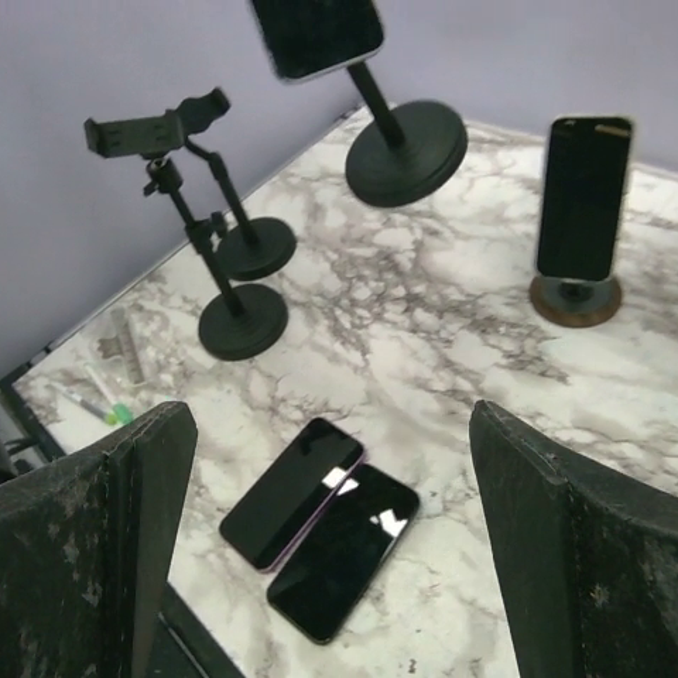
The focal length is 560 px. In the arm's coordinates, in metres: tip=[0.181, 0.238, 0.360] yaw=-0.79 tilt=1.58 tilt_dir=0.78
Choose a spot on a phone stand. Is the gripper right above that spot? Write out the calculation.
Phone stand: pixel (407, 154)
Going straight down, the gripper lands at: (448, 670)
Error right in the image ≈ 0.028 m (measured in the arm's xy plane; from this camera angle, the point appears left of the landing spot)
Error up in the image ≈ 0.272 m
Image right, in the arm's axes = (cos(yaw), sin(yaw)) = (cos(-0.79), sin(-0.79)) = (0.704, -0.710)
Image up, in the arm's axes = (-sin(yaw), cos(yaw)) = (0.710, 0.704)
Move = error right * image right + error up * image up = 0.028 * (0.704, -0.710) + 0.272 * (0.710, 0.704) = (0.213, 0.172) m
Goal = tip + move = (0.181, 0.238) + (0.213, 0.172) = (0.394, 0.410) m
Length of the move = sqrt(0.213^2 + 0.172^2) = 0.274 m
Lined up (within 0.02 m)? 0.274 >= 0.02, so no
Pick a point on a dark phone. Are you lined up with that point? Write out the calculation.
Dark phone: pixel (586, 173)
Going straight down, the gripper lands at: (448, 670)
Error right in the image ≈ 0.182 m
Error up in the image ≈ 0.354 m
Image right, in the arm's axes = (cos(yaw), sin(yaw)) = (cos(-0.79), sin(-0.79)) = (0.704, -0.710)
Image up, in the arm's axes = (-sin(yaw), cos(yaw)) = (0.710, 0.704)
Move = error right * image right + error up * image up = 0.182 * (0.704, -0.710) + 0.354 * (0.710, 0.704) = (0.379, 0.120) m
Goal = tip + move = (0.181, 0.238) + (0.379, 0.120) = (0.560, 0.358) m
Length of the move = sqrt(0.379^2 + 0.120^2) = 0.398 m
Lined up (within 0.02 m)? 0.398 >= 0.02, so no
